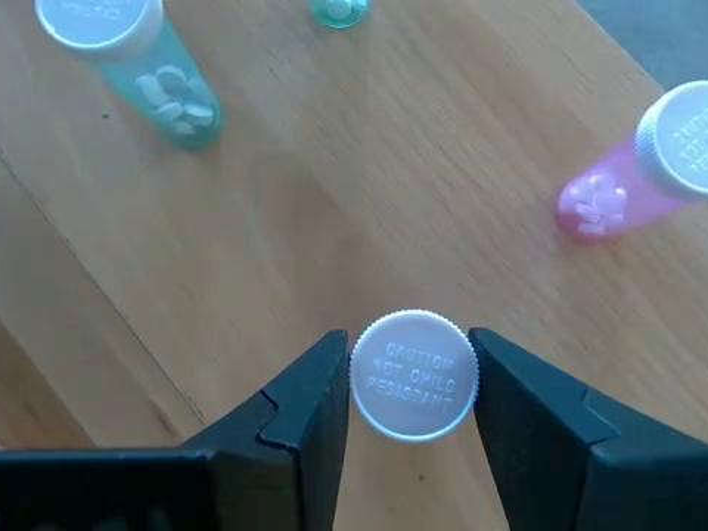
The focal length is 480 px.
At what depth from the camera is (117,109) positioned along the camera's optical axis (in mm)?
171

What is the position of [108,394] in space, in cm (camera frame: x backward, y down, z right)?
(-30.2, 8.1, -15.3)

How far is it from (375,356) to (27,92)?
16.5 centimetres

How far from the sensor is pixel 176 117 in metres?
0.15

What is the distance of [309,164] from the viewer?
0.17m

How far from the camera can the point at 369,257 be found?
161 millimetres

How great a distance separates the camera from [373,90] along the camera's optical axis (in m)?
0.17

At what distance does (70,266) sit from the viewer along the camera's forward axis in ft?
1.03

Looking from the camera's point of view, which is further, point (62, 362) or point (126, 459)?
point (62, 362)

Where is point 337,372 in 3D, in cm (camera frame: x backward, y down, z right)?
(-8.2, 1.8, -0.3)

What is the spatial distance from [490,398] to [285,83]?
13.2 centimetres

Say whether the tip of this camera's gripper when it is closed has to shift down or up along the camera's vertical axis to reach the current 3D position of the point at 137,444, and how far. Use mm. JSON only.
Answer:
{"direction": "down", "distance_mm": 92}

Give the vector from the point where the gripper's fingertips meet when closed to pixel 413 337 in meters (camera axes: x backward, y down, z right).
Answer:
(0.013, -0.004, -0.002)

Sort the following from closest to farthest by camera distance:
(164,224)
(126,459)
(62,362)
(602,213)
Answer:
1. (126,459)
2. (602,213)
3. (164,224)
4. (62,362)

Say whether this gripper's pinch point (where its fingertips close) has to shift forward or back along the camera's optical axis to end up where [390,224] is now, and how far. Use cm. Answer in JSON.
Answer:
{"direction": "forward", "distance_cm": 5.4}

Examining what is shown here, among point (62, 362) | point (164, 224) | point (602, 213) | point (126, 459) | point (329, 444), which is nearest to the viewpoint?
point (126, 459)

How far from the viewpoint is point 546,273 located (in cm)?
15.9

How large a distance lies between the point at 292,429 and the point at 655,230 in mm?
152

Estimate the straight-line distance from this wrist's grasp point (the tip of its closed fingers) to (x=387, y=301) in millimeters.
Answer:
51

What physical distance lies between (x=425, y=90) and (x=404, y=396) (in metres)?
0.12

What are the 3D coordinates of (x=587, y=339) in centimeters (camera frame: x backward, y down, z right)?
(-15.5, 2.5, 7.8)

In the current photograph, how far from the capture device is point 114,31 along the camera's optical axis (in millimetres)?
109

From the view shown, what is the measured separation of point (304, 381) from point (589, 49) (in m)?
0.17

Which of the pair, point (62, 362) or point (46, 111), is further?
point (62, 362)

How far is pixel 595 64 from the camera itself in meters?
0.17

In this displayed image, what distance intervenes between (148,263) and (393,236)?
8.3 cm
